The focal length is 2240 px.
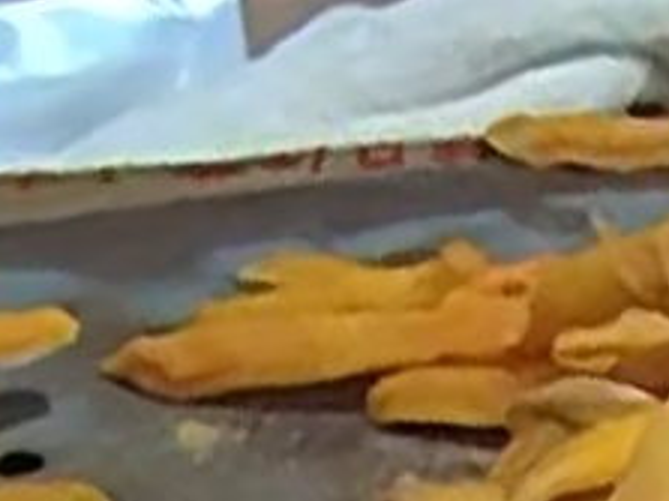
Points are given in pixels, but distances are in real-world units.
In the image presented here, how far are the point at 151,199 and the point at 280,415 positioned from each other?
0.19 meters

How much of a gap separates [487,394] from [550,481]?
195 mm

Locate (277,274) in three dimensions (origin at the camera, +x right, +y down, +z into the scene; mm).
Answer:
(-19, 8, 739)

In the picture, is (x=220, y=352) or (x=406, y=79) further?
(x=406, y=79)

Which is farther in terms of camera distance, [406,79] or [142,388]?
[406,79]

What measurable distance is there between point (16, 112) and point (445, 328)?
1.402 ft

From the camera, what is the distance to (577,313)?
64.6 centimetres

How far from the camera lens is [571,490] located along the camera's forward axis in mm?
436

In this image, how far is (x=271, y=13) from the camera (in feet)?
3.53

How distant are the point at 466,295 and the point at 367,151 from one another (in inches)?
8.19

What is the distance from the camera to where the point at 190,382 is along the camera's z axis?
67.3cm

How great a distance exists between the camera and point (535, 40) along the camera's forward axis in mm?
870

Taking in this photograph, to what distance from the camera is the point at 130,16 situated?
3.456ft

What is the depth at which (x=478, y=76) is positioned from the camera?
0.87 meters

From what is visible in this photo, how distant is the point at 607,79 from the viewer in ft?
2.94

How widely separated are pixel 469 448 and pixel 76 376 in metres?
0.12

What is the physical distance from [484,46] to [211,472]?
0.29 meters

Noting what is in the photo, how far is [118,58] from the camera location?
1.04 m

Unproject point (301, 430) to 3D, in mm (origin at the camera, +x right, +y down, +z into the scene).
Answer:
(-10, 52, 652)

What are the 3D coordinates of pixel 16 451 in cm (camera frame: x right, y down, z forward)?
(-9.2, 5.8, 65.6)
